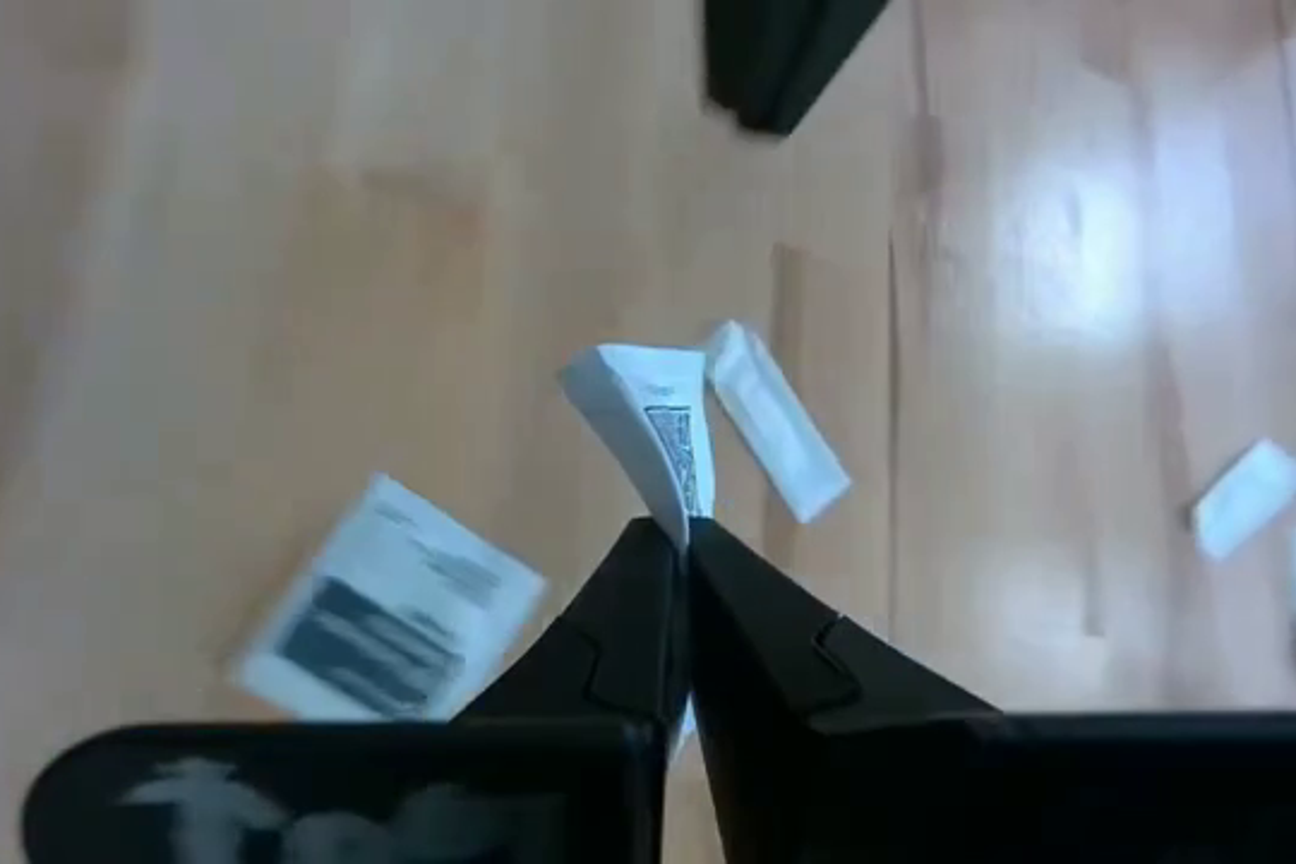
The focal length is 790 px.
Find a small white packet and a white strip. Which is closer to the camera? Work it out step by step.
Small white packet: at (754, 394), depth ≈ 22.9 cm
White strip: at (1268, 476), depth ≈ 30.2 cm
Compare the depths: 22.9 < 30.2
Closer: small white packet
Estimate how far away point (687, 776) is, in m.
0.201
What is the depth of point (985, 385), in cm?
26.0
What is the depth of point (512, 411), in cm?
20.2
